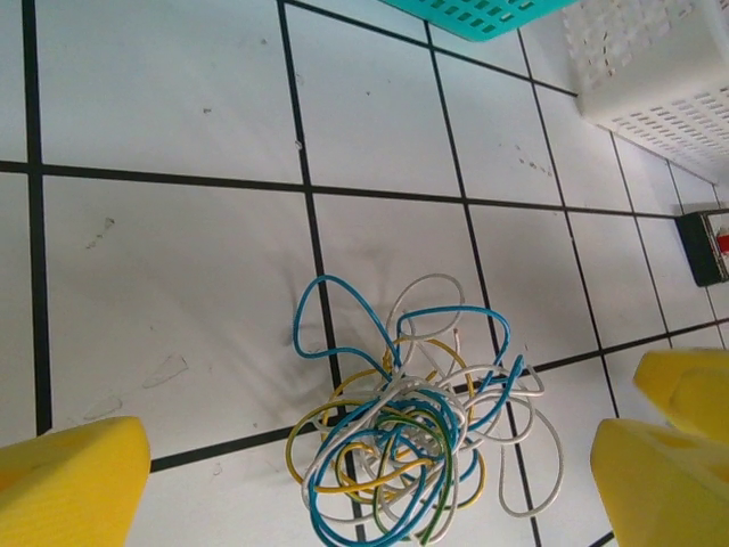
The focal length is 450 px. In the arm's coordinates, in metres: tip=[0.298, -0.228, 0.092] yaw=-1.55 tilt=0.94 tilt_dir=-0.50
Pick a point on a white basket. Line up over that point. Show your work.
White basket: pixel (652, 57)
Going straight down, the gripper lands at: (235, 432)
Gap right in the picture: about 0.233 m
Gap up in the picture: about 0.232 m
Picture right, in the arm's axes = (cos(yaw), sin(yaw)) = (cos(-1.55), sin(-1.55)) = (0.021, -1.000)
Picture up, in the arm's axes = (-sin(yaw), cos(yaw)) = (1.000, 0.021)
Move = gap right * picture right + gap up * picture up = 0.233 * (0.021, -1.000) + 0.232 * (1.000, 0.021) = (0.237, -0.228) m
New position = tip + move = (0.298, -0.228) + (0.237, -0.228) = (0.535, -0.456) m
Distance to move = sqrt(0.237^2 + (-0.228)^2) = 0.329 m
Lined up already (within 0.02 m)? 0.329 >= 0.02, so no
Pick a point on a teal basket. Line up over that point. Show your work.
Teal basket: pixel (472, 19)
Going straight down, the gripper lands at: (235, 432)
Gap right in the picture: about 0.113 m
Gap up in the picture: about 0.233 m
Picture right, in the arm's axes = (cos(yaw), sin(yaw)) = (cos(-1.55), sin(-1.55)) = (0.021, -1.000)
Picture up, in the arm's axes = (-sin(yaw), cos(yaw)) = (1.000, 0.021)
Move = gap right * picture right + gap up * picture up = 0.113 * (0.021, -1.000) + 0.233 * (1.000, 0.021) = (0.235, -0.108) m
New position = tip + move = (0.298, -0.228) + (0.235, -0.108) = (0.533, -0.336) m
Distance to move = sqrt(0.235^2 + (-0.108)^2) = 0.259 m
Lined up already (within 0.02 m)? 0.259 >= 0.02, so no
